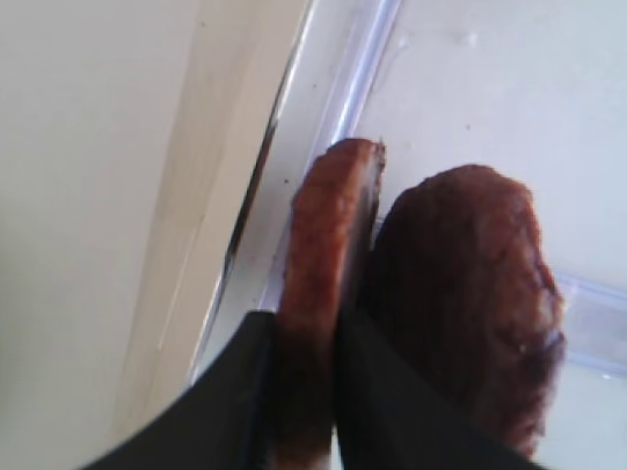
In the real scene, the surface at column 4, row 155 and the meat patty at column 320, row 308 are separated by 11.5 cm, point to point.
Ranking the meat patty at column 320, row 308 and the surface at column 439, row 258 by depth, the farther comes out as the surface at column 439, row 258.
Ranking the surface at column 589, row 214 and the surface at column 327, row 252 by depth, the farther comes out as the surface at column 589, row 214.
